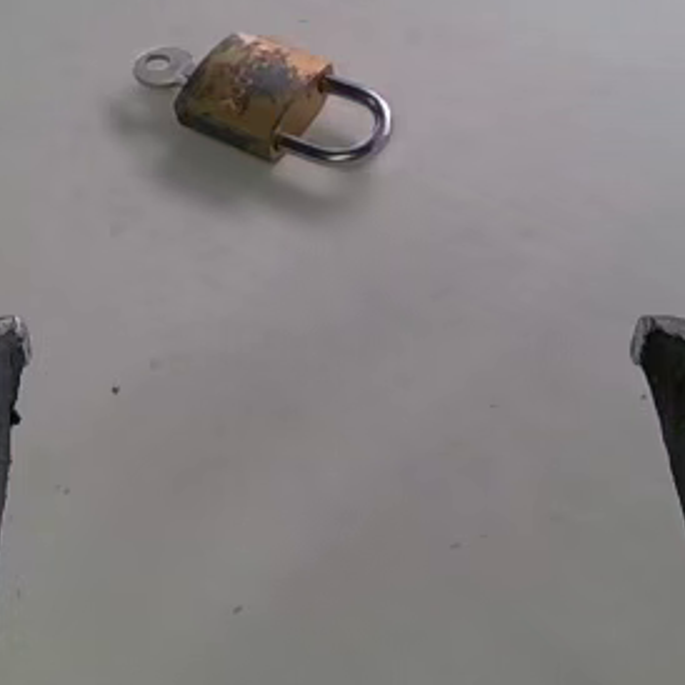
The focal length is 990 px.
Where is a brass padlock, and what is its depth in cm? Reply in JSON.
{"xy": [256, 93], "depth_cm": 20.3}
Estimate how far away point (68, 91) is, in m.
0.215
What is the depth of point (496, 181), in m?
0.195
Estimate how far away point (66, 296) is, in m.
0.188
